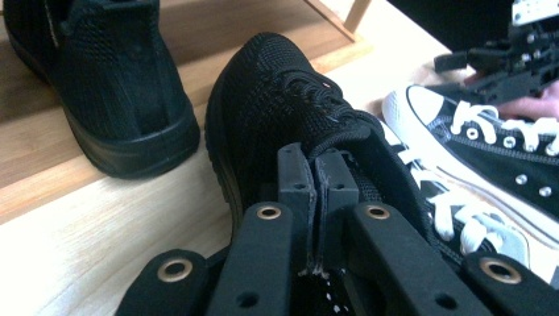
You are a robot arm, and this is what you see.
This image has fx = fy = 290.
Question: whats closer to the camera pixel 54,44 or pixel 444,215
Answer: pixel 54,44

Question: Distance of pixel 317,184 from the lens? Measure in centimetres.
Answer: 8.8

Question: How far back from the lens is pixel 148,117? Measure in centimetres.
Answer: 18.4

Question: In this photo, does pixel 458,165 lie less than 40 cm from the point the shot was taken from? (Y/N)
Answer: Y

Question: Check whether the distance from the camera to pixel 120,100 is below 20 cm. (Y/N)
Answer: Y

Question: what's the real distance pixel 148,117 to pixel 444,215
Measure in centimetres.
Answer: 21.5

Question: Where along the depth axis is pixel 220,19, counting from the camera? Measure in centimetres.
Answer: 35.7

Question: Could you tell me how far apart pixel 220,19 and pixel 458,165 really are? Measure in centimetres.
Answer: 32.1

